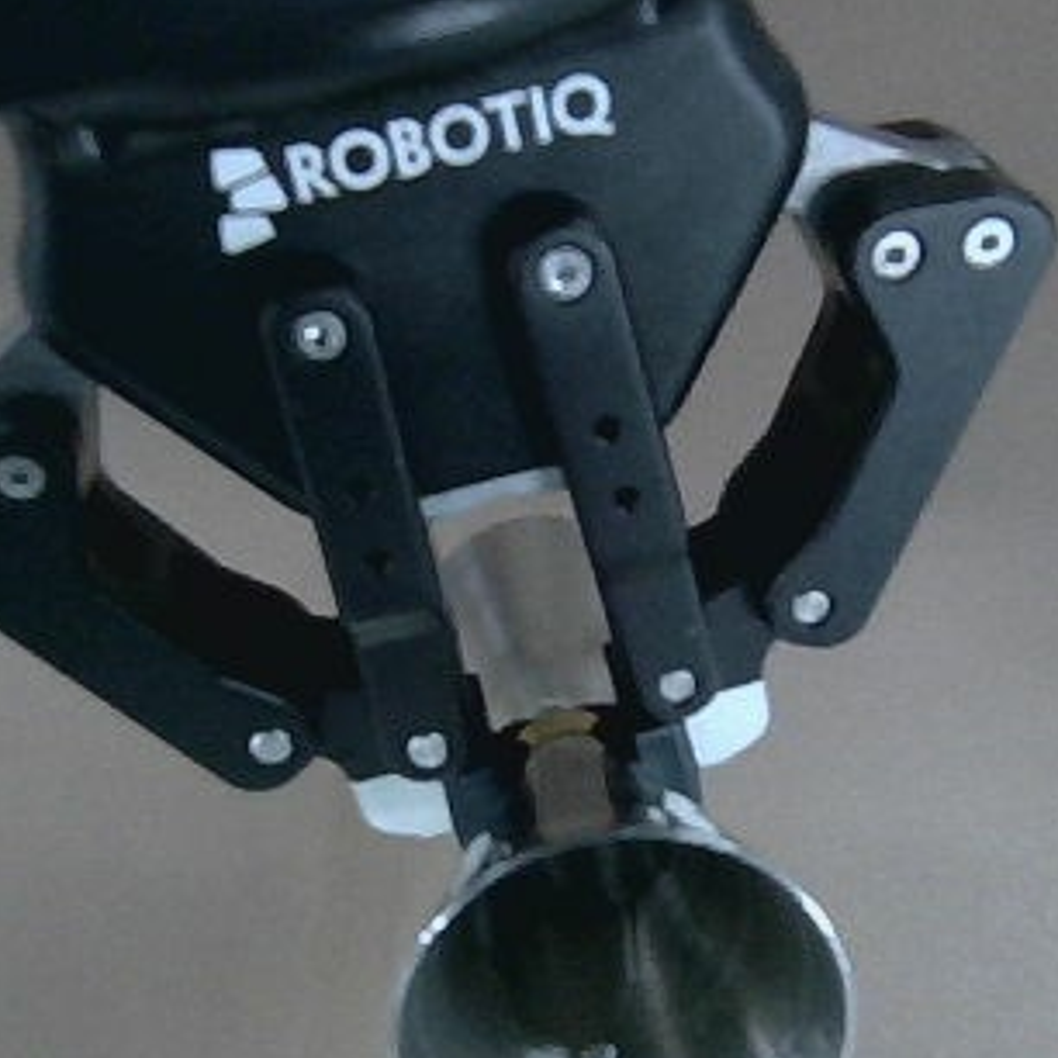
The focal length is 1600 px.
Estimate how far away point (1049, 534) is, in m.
0.361
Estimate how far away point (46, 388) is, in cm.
16.8
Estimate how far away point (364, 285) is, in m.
0.158
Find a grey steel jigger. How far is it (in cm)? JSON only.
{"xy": [624, 1011], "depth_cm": 17.9}
